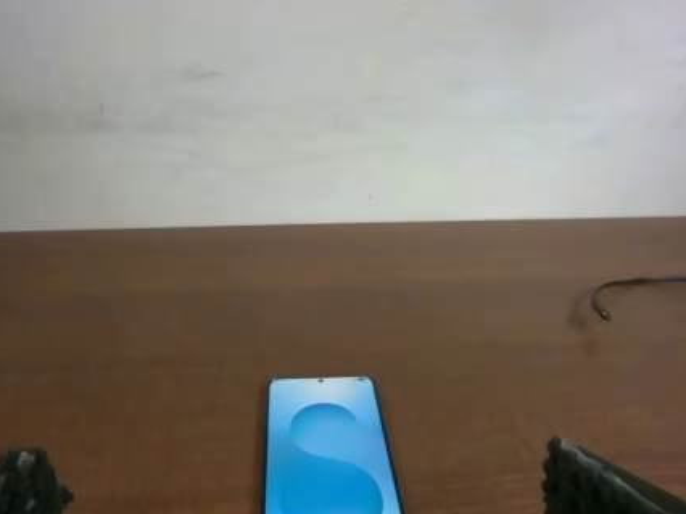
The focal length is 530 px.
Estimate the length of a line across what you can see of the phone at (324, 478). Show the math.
Actual size ≈ 7.4 cm
Endpoints: (264, 478), (393, 478)
Size in the image = 393 - 264 = 129 px
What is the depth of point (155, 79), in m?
0.538
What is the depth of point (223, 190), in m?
0.603
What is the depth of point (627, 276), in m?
0.522
